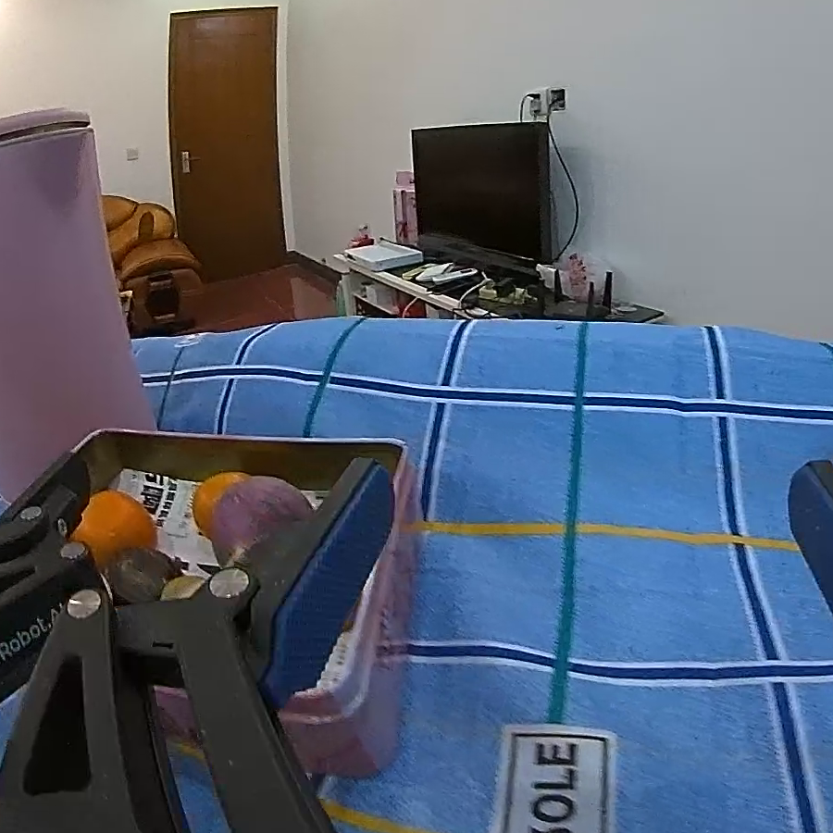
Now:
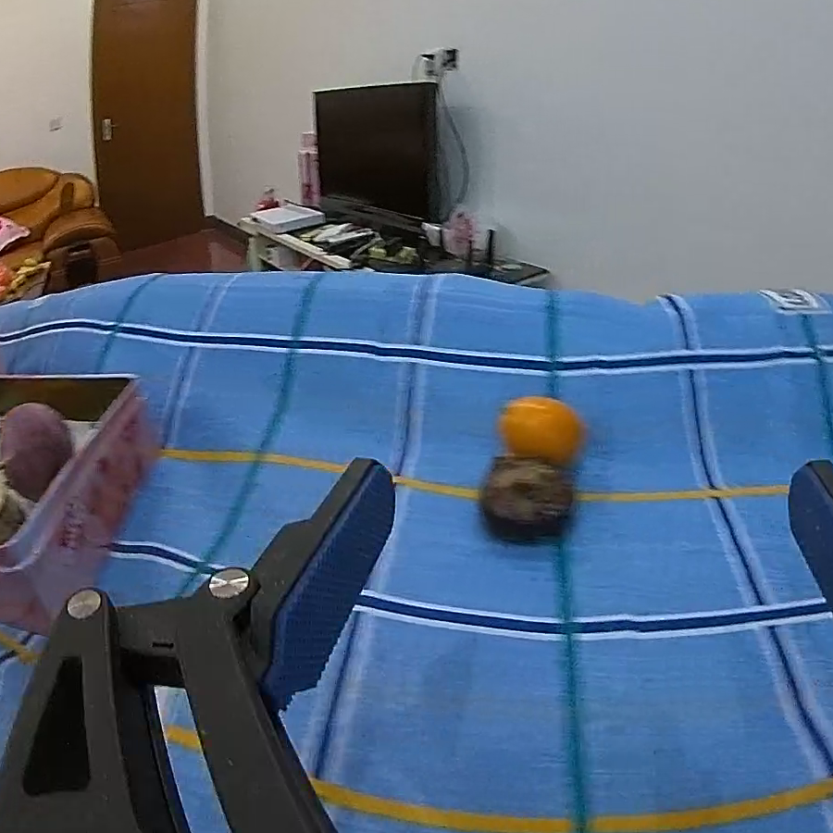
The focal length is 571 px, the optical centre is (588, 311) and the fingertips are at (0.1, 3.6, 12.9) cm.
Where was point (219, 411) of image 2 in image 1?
[493, 476]
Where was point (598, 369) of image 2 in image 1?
out of view
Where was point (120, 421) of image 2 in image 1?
[402, 498]
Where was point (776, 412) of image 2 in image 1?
out of view
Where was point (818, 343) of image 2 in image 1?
out of view
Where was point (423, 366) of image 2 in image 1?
[732, 421]
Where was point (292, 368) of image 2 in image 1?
[581, 427]
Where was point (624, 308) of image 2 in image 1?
out of view
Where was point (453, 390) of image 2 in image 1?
[765, 443]
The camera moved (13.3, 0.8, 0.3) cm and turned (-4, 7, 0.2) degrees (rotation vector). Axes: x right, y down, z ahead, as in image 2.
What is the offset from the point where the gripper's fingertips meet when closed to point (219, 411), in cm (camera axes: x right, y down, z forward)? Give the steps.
Same point in image 1: (493, 476)
Lens distortion: too large to triangulate
Depth by eye: about 27.9 cm
Right of the camera: about -21.5 cm
Down from the camera: about 5.9 cm
Offset = (right, down, depth) - fingertips = (-21.5, 5.9, 27.9) - (0.1, 3.6, 12.9) = (-21.6, 2.3, 15.0) cm
Is that point where the fingertips would close? no
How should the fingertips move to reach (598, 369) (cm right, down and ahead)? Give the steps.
Same point in image 1: out of view, so can't triangulate
Depth by eye: about 31.2 cm
Right of the camera = (x - centre x) * depth / focal length = (598 - 588) * 31.2 / 571 = 0.5 cm
Down from the camera = (y - centre y) * depth / focal length = (369 - 311) * 31.2 / 571 = 3.2 cm
Offset = (right, down, depth) - fingertips = (0.5, 3.2, 31.2) - (0.1, 3.6, 12.9) = (0.4, -0.4, 18.3) cm
Is that point where the fingertips would close? no
